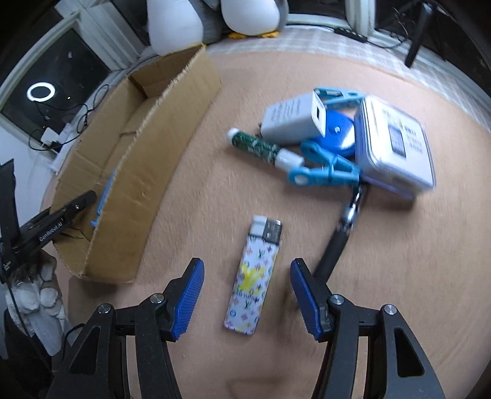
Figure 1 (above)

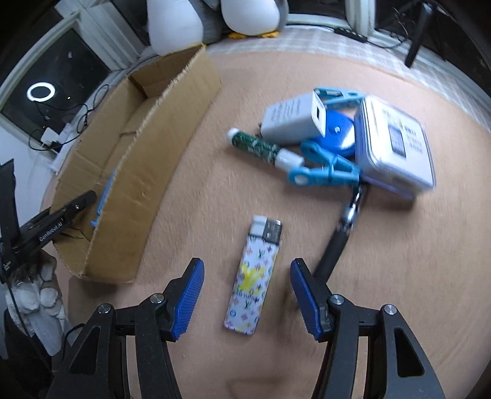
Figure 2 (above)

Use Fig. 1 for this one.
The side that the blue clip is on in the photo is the right.
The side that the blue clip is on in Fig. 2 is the right.
